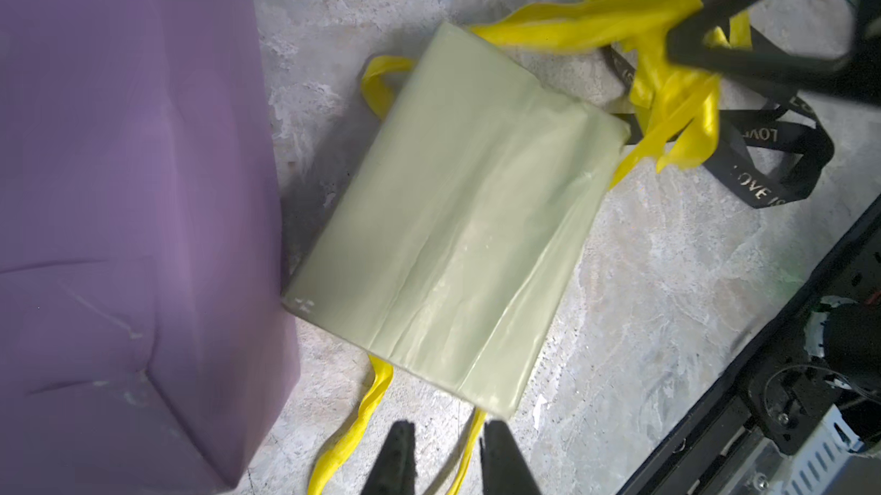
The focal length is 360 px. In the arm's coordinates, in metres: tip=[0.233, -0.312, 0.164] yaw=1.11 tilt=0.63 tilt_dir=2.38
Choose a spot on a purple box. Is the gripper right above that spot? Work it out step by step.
Purple box: at (118, 370)
Going straight down, the gripper lands at: (410, 358)
Offset right in the picture ≈ -0.089 m
Offset up in the picture ≈ 0.014 m (measured in the arm's xy plane; from this camera angle, the point appears below the landing spot)
Picture right, in the arm's axes = (cos(yaw), sin(yaw)) = (cos(1.11), sin(1.11)) = (0.445, 0.896)
Picture up, in the arm's axes = (-sin(yaw), cos(yaw)) = (-0.896, 0.445)
Move = offset right × picture right + offset up × picture up = -0.089 × (0.445, 0.896) + 0.014 × (-0.896, 0.445) = (-0.052, -0.074) m
Target = tip + move = (0.233, -0.312) + (-0.052, -0.074) = (0.181, -0.386) m
Length of the move = √((-0.052)² + (-0.074)²) = 0.090 m
Lined up (within 0.02 m)? 0.090 ≥ 0.02, so no
